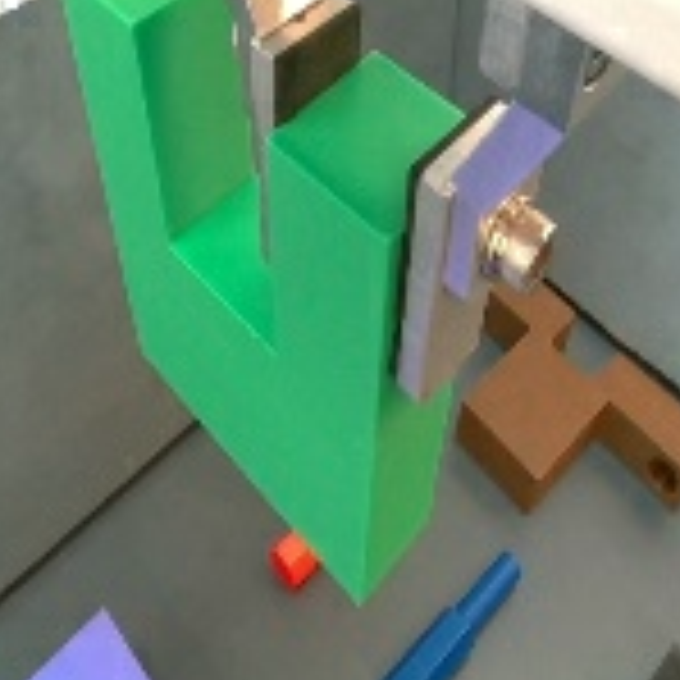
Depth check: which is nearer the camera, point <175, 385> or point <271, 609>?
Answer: point <175, 385>
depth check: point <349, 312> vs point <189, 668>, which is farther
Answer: point <189, 668>
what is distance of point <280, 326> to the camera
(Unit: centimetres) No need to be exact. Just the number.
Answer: 17
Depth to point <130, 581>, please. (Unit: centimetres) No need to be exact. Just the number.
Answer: 40
